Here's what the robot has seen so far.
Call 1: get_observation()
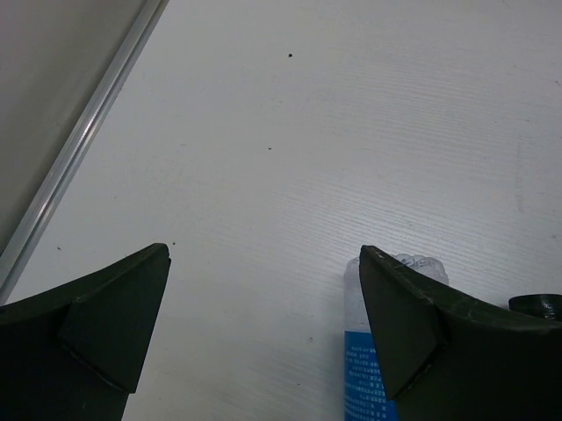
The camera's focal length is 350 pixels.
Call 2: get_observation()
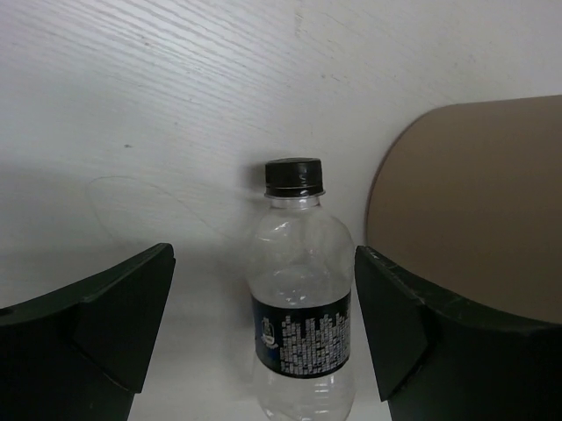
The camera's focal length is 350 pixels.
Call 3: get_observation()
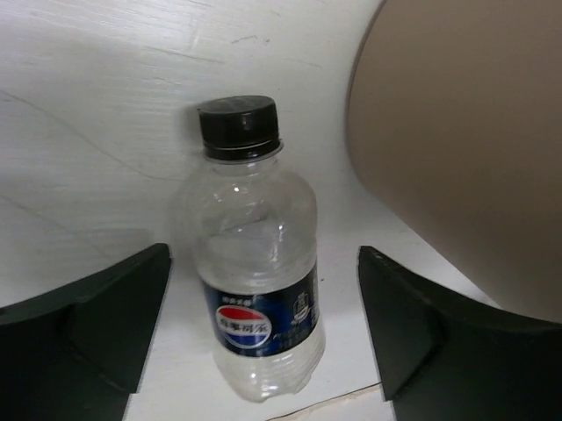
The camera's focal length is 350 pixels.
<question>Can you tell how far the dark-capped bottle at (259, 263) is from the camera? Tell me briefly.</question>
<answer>13.1cm, roughly.</answer>
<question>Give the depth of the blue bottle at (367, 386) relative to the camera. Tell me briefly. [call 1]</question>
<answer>About 18.5cm.</answer>
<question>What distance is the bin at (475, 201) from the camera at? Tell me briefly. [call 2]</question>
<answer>Close to 17.2cm.</answer>
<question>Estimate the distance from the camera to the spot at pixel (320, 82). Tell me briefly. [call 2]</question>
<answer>20.3cm or so.</answer>
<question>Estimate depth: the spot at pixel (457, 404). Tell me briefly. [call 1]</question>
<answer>Somewhere near 7.0cm.</answer>
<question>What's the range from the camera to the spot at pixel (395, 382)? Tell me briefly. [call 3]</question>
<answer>Its depth is about 10.1cm.</answer>
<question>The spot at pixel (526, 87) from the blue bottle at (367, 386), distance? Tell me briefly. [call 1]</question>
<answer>Around 27.3cm, point to point.</answer>
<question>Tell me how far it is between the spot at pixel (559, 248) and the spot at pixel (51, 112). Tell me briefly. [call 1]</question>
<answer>That's roughly 48.4cm.</answer>
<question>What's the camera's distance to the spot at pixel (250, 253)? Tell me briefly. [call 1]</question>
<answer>The camera is 27.6cm from the spot at pixel (250, 253).</answer>
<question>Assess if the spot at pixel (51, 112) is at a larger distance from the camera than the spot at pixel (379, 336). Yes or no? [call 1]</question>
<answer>Yes.</answer>
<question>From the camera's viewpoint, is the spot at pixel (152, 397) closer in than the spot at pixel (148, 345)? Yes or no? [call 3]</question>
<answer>No.</answer>
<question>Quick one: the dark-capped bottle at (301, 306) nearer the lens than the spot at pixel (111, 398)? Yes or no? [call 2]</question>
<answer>No.</answer>
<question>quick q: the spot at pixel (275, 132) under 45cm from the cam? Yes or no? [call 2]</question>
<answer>Yes.</answer>
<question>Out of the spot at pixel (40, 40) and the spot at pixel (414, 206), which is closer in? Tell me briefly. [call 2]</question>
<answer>Closer: the spot at pixel (40, 40)</answer>
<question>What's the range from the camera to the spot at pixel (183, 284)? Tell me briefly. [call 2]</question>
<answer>Estimated at 19.7cm.</answer>
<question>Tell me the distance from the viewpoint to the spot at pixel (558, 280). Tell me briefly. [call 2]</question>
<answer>It's 13.8cm away.</answer>
